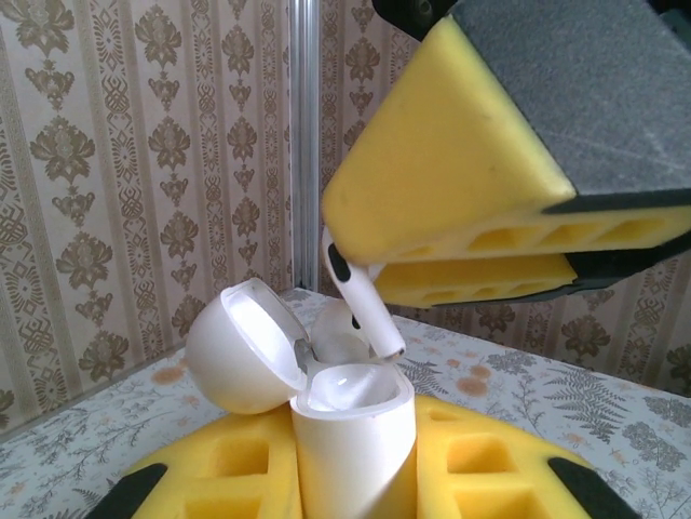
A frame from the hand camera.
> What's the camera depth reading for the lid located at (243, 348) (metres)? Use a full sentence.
The lid located at (243, 348) is at a depth of 0.061 metres.
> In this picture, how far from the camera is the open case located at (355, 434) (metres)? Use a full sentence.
The depth of the open case located at (355, 434) is 0.060 metres.
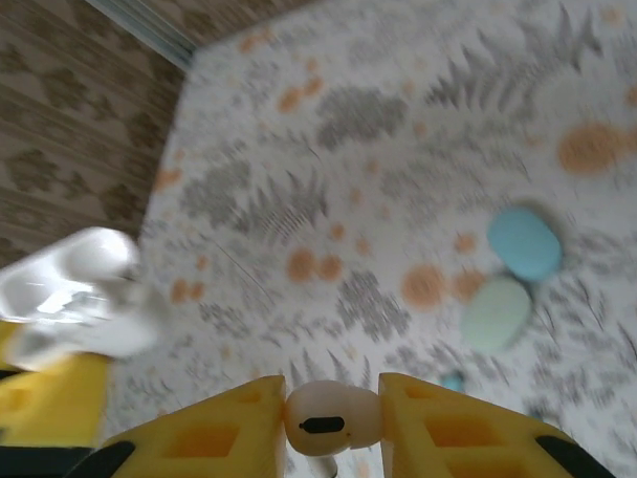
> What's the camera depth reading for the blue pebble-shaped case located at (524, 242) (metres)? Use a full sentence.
The blue pebble-shaped case located at (524, 242) is at a depth of 0.302 metres.
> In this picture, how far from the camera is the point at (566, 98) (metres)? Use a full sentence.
The depth of the point at (566, 98) is 0.337 metres.
